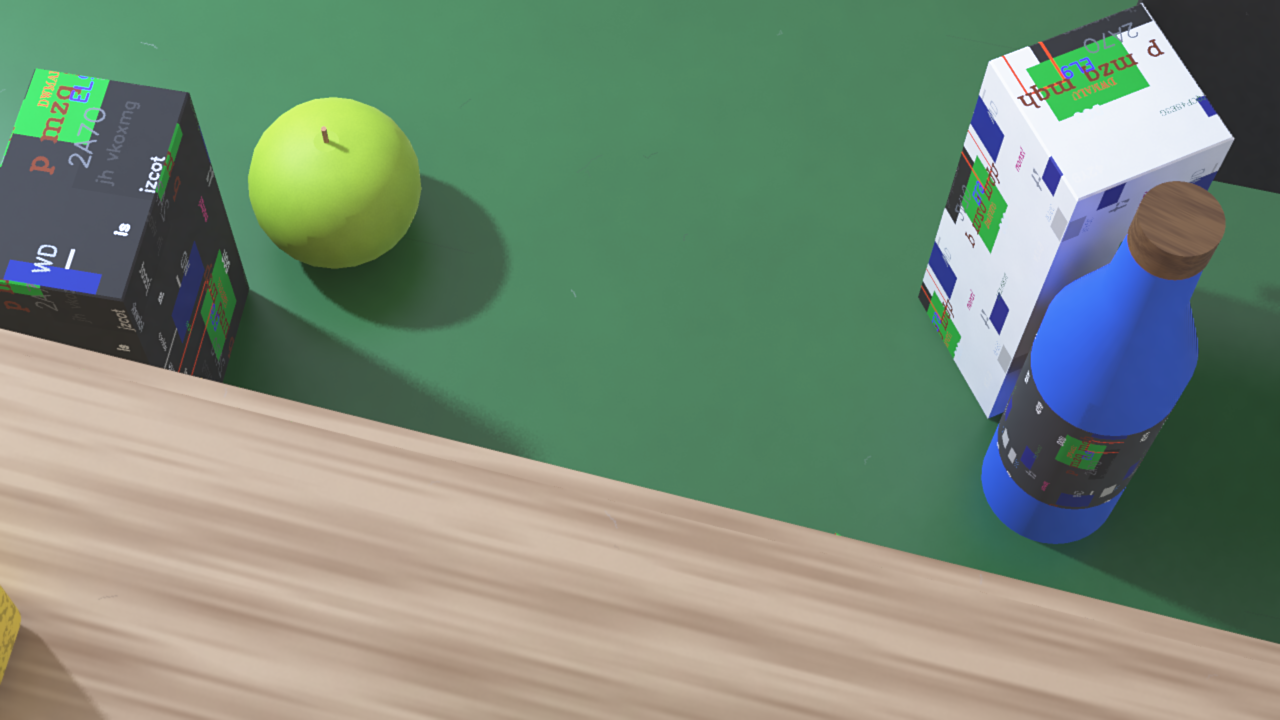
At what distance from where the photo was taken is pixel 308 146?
91.1 cm

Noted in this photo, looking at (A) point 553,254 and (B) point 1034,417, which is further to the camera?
(A) point 553,254

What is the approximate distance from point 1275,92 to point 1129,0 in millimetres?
213

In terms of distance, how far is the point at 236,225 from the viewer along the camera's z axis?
3.193 ft

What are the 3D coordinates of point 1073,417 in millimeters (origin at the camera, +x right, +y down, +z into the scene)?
(167, 22, 806)

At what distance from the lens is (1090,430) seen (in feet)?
2.651

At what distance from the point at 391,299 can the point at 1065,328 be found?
0.324m

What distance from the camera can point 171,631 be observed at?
1.204ft

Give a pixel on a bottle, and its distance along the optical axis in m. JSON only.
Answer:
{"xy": [1104, 373], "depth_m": 0.778}

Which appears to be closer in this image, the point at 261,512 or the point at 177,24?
the point at 261,512

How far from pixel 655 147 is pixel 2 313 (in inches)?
13.02

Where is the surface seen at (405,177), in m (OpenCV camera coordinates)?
(-0.104, -0.081, 0.925)

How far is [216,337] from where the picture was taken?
913 millimetres

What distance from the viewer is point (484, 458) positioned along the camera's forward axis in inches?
15.07

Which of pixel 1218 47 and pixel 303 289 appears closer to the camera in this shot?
pixel 1218 47

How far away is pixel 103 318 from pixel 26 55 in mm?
277

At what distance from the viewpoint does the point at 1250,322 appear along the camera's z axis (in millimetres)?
963

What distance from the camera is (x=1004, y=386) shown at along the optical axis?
35.79 inches
